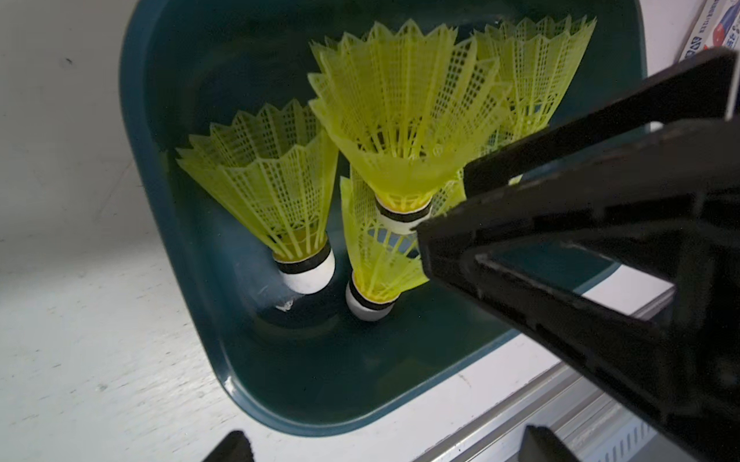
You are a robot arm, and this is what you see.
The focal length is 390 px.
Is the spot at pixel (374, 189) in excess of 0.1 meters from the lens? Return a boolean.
true
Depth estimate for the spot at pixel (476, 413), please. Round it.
roughly 0.27 meters
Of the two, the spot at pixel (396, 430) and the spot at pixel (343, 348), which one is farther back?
the spot at pixel (396, 430)
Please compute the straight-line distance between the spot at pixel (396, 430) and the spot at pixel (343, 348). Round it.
roughly 0.09 meters
